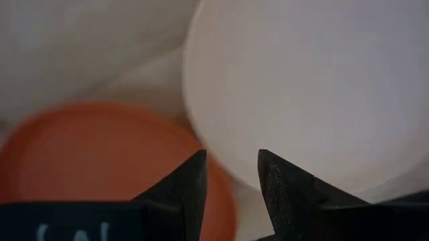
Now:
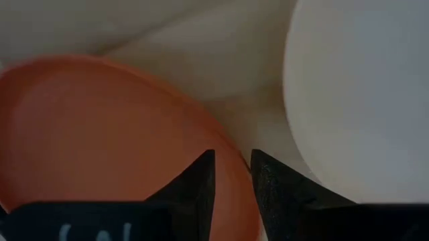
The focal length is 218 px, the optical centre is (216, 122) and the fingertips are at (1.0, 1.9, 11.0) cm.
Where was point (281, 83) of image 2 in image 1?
[186, 116]
